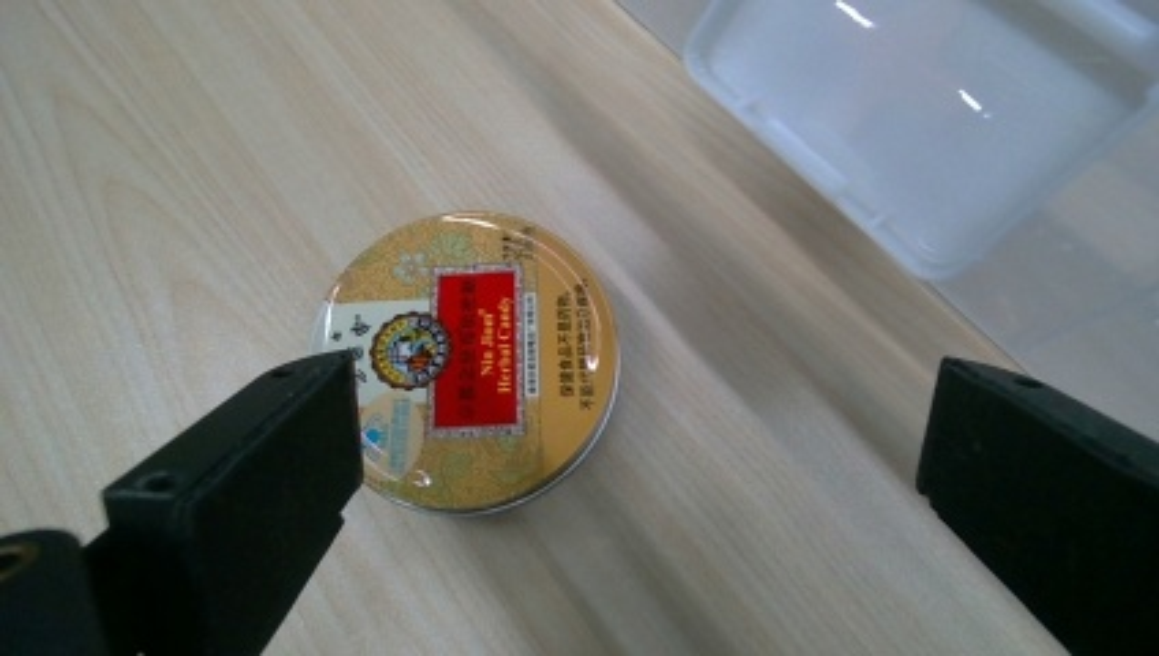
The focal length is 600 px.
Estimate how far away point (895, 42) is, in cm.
10.3
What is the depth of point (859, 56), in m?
0.108
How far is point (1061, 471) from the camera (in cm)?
6.5
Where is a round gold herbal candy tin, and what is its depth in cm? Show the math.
Pixel: (468, 310)
Edges: (422, 219), (527, 495)
Size in the image = √((527 − 422)² + (495 − 219)²) = 295 px
True size ≈ 7.0 cm
Distance from the camera = focal length × true size ÷ size in the image = 600 × 7.0 ÷ 295 = 14.2 cm
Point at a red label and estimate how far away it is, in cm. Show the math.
Pixel: (476, 389)
Edges: (475, 274), (475, 425)
Size in the image = 425 − 274 = 151 px
True size ≈ 3.5 cm
Distance from the camera = focal length × true size ÷ size in the image = 600 × 3.5 ÷ 151 = 13.9 cm
